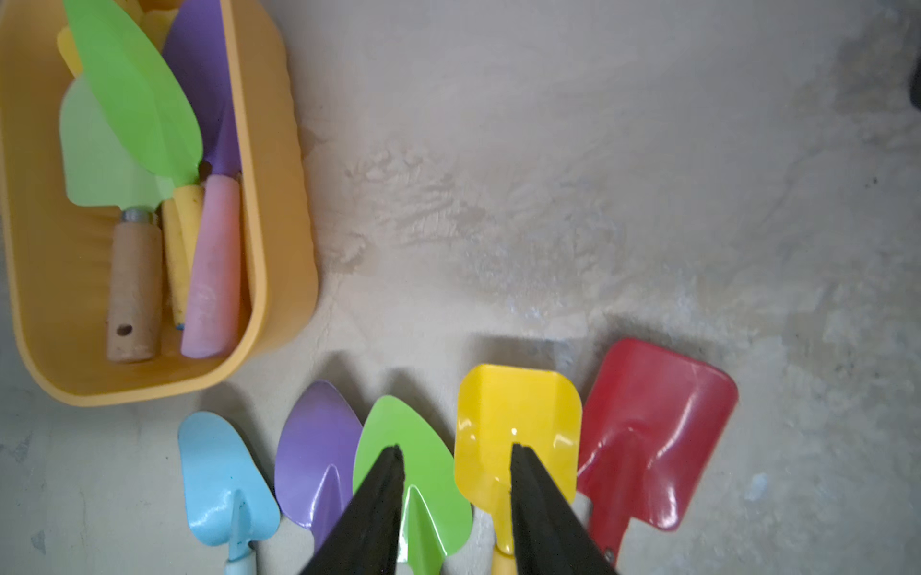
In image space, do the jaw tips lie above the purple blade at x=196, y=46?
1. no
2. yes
1

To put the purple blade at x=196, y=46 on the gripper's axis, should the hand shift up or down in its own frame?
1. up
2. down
1

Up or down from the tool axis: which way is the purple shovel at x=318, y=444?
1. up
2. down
2

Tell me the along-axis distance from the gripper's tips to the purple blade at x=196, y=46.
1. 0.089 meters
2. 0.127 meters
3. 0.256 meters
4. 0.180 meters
4

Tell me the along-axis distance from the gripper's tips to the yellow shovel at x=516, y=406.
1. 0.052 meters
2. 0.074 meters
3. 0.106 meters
2

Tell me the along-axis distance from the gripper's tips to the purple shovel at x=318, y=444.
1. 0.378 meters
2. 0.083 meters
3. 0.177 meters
2

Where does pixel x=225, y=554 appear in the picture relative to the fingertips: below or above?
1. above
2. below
2

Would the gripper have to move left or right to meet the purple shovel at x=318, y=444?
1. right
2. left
2

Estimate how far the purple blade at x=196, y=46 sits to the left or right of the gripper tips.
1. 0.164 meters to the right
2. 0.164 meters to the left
2

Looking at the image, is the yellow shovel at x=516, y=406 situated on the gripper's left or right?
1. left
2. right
2

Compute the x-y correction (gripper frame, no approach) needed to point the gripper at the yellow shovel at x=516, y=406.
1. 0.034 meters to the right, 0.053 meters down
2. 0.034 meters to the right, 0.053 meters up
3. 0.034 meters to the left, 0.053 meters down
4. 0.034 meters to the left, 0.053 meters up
1

